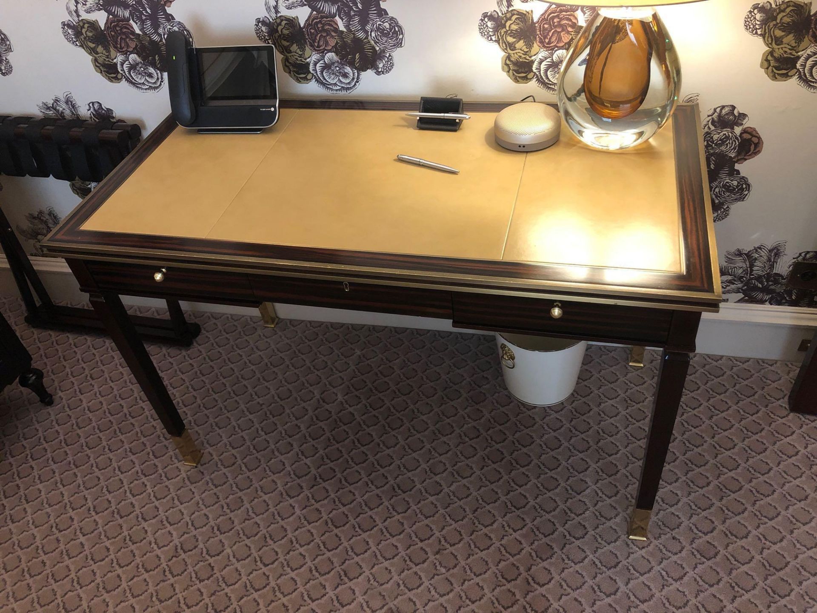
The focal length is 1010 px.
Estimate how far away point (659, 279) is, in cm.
181.3
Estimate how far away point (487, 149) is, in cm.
214.5
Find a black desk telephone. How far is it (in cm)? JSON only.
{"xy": [221, 86], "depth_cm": 229.5}
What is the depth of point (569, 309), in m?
1.887
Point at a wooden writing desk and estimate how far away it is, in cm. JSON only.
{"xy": [411, 239], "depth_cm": 194.6}
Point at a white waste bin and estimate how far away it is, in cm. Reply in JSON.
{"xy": [540, 367], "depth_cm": 251.7}
